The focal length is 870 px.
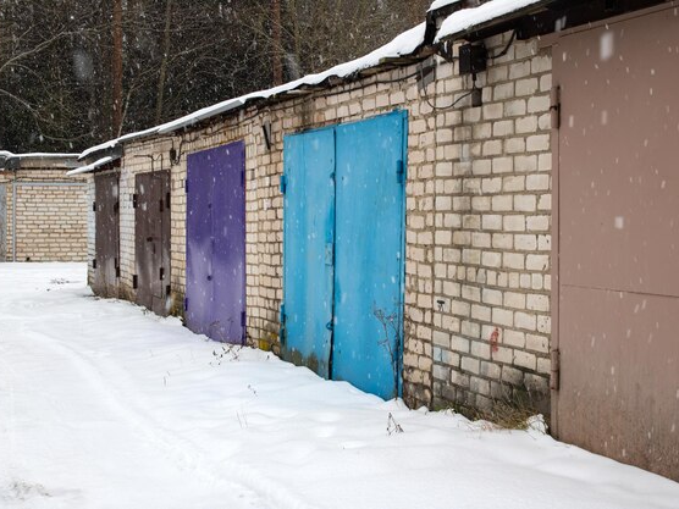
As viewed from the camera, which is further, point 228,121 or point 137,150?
point 137,150

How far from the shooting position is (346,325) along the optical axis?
7.24 metres

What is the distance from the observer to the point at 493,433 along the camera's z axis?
203 inches

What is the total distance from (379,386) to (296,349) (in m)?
1.61

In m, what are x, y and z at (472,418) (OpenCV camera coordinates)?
(0.86, 1.07, 5.69)

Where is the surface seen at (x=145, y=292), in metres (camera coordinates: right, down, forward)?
(-2.94, 0.58, 13.19)

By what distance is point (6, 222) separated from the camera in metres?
23.2

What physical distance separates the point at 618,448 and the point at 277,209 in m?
4.76

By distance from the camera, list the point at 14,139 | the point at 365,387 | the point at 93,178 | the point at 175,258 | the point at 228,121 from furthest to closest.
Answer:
the point at 14,139 → the point at 93,178 → the point at 175,258 → the point at 228,121 → the point at 365,387

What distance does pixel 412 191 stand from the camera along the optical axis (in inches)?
250

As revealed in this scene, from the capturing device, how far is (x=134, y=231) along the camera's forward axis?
13850 mm

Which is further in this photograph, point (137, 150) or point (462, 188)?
point (137, 150)

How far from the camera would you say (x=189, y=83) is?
27941mm

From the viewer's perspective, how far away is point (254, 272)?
9153 mm

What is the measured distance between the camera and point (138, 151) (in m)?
13.6

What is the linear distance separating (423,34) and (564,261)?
189 cm

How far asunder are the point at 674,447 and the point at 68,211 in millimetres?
21546

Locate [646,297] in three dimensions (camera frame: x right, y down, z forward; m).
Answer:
(1.54, 0.21, 4.38)

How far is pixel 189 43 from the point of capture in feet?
90.6

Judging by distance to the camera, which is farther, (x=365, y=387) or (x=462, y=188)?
(x=365, y=387)

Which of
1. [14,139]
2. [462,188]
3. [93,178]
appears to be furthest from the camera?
[14,139]

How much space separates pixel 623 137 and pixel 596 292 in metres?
0.84

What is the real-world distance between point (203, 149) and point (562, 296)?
6636 mm
